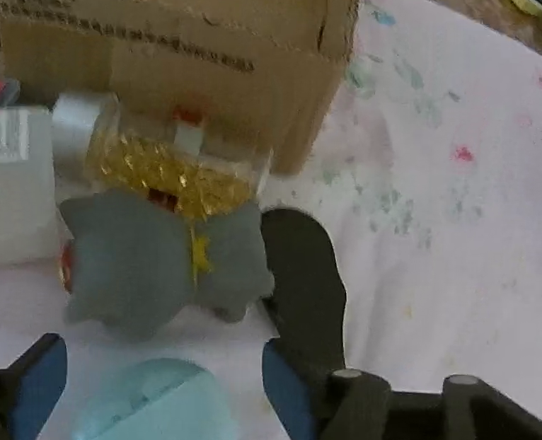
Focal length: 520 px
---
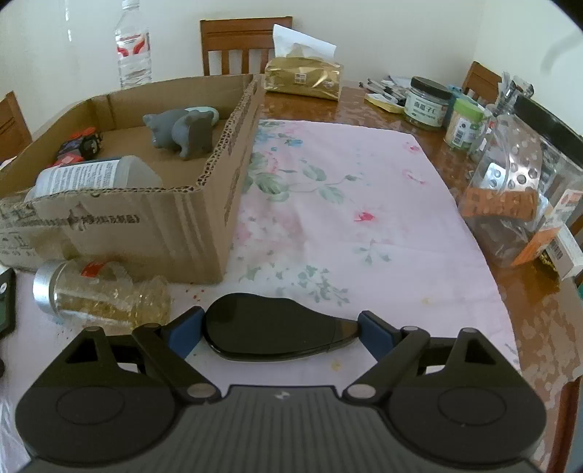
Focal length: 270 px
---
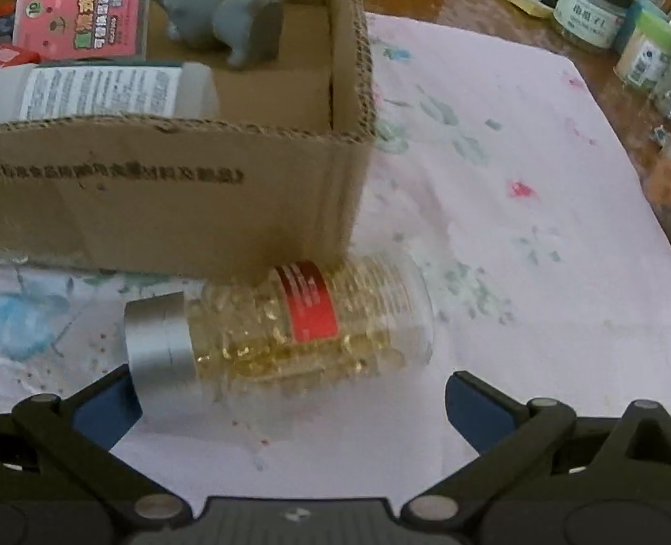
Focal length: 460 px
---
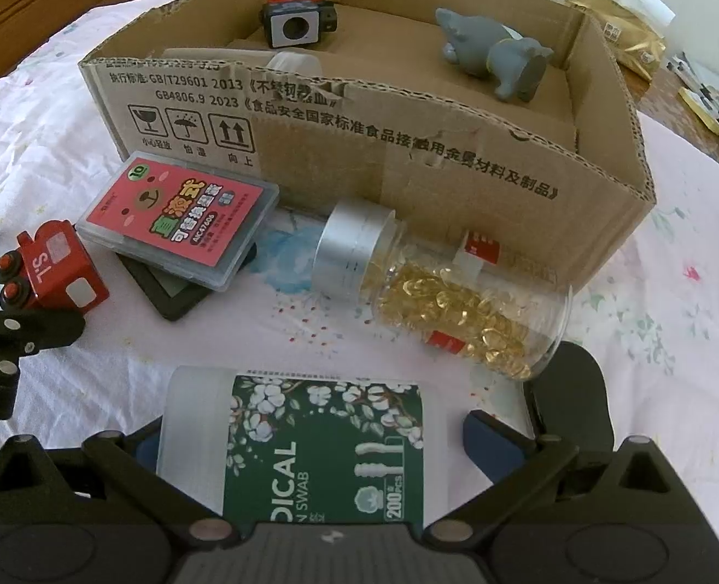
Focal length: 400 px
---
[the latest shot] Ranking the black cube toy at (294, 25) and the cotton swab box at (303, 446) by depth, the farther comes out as the black cube toy.
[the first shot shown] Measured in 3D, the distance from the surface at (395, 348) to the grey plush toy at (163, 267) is 115 mm.
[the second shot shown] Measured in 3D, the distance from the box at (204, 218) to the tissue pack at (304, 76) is 387 mm.
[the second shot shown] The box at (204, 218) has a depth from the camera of 124 mm.
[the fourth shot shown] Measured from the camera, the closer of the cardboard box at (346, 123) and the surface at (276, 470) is the surface at (276, 470).
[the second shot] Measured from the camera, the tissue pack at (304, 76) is 385 mm away.
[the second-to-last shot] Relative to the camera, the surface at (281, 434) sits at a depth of 153 mm.
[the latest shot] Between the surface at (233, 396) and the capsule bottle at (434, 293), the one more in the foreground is the surface at (233, 396).
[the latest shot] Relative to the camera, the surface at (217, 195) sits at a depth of 170 mm.
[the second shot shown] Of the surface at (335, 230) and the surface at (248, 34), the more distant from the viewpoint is the surface at (248, 34).
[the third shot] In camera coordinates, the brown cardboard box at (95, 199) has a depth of 132 mm.
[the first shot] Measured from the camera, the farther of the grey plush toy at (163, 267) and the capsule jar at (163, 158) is the capsule jar.
